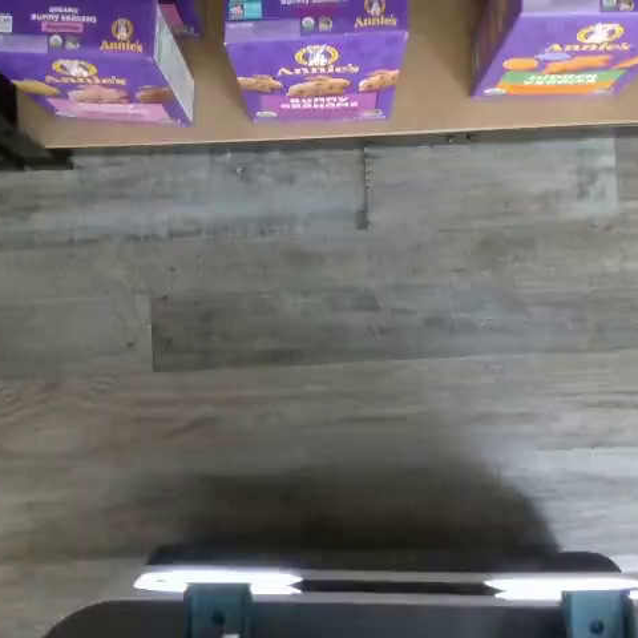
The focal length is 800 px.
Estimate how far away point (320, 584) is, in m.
0.580
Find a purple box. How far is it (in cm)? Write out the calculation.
Location: (322, 60)
Opposite edges: (230, 60), (402, 60)
Size in the image = 402 − 230 = 172 px
True size ≈ 13.7 cm
Depth = focal length × true size ÷ size in the image = 800 × 13.7 ÷ 172 = 63.7 cm
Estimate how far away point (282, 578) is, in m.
0.578
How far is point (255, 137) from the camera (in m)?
0.808
